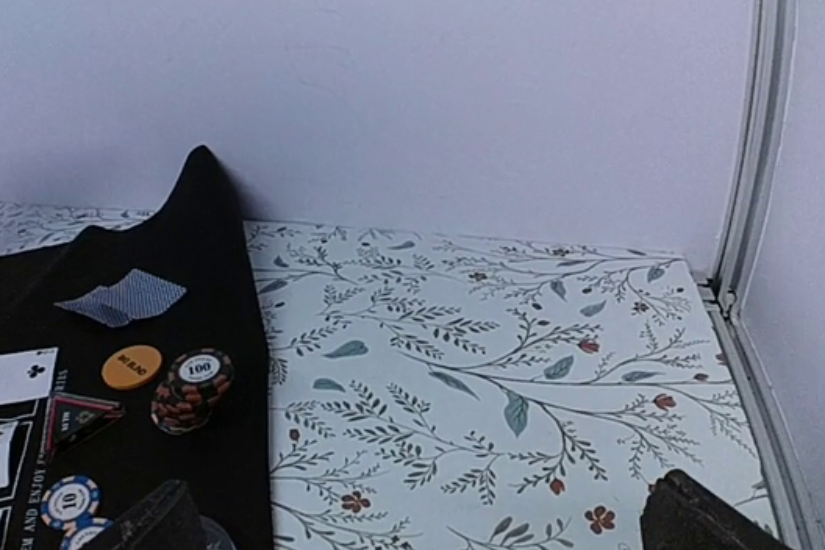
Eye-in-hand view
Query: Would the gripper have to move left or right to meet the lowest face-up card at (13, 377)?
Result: Left
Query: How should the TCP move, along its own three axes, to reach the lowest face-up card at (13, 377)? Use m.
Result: Left by 0.310 metres, down by 0.143 metres and forward by 0.183 metres
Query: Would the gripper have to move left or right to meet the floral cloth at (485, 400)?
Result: Right
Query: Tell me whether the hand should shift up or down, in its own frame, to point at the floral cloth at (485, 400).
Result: Down
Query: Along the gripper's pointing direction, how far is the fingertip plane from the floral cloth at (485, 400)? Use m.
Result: 0.186 metres
